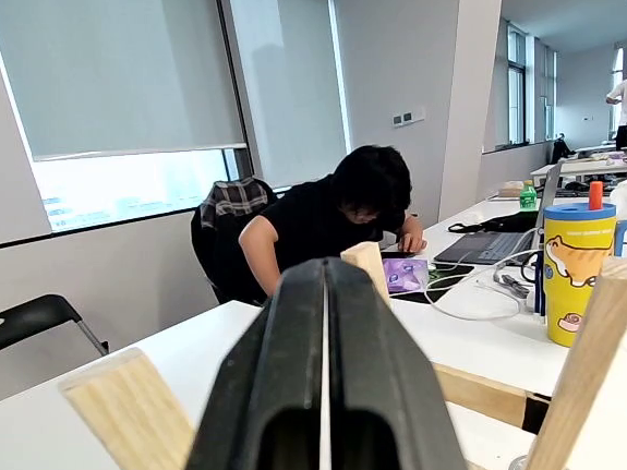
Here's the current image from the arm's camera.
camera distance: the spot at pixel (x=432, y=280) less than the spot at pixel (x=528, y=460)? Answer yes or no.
No.
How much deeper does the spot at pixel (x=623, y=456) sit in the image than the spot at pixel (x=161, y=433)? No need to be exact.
6 inches.
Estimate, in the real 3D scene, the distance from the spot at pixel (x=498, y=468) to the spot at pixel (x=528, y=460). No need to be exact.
8 inches.
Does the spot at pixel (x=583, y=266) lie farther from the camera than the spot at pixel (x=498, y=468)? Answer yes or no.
Yes.
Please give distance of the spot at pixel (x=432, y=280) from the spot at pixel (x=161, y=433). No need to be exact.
27 inches.
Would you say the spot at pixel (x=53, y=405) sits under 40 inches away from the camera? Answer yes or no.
Yes.
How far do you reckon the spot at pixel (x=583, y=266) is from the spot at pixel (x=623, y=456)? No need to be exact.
9 inches.
